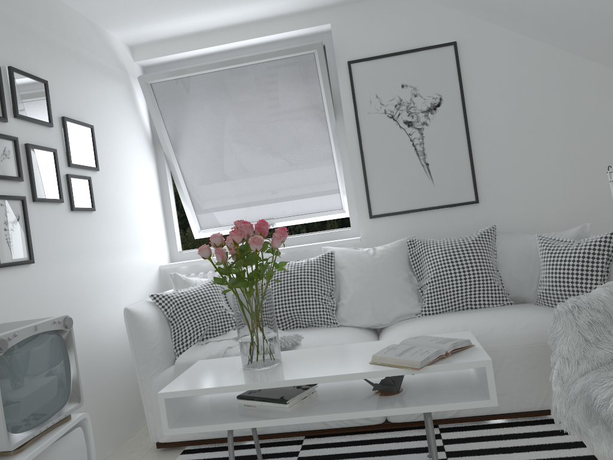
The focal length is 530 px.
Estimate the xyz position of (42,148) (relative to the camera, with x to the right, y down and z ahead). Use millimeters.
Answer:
(-1282, -394, 2580)

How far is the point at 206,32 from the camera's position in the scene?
3706 millimetres

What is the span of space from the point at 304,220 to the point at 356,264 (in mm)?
1105

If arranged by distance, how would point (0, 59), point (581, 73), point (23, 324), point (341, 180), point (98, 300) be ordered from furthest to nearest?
point (341, 180), point (581, 73), point (98, 300), point (0, 59), point (23, 324)

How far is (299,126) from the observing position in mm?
3814

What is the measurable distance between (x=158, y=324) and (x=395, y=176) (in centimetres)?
178

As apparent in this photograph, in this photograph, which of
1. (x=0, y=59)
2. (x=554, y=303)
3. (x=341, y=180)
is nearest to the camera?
(x=0, y=59)

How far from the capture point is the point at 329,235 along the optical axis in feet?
12.4

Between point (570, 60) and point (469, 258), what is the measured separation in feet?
4.99

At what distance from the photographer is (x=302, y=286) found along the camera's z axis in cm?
315

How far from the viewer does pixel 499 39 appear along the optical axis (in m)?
3.45

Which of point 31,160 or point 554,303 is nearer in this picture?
point 31,160

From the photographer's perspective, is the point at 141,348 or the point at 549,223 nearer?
the point at 141,348

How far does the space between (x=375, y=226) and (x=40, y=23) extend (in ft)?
7.48

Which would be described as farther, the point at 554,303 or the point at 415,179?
the point at 415,179

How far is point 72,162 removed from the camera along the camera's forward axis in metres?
2.83

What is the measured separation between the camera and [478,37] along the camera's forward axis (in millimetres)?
3469

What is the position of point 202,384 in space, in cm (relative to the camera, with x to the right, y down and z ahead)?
(-39, 58, 201)

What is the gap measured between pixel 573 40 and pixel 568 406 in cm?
244

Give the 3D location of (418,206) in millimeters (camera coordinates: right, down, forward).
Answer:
(749, -154, 3543)

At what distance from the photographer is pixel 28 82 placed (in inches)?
100

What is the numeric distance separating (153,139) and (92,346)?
1.73m

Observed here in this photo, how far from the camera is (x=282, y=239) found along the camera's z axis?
2.17 m
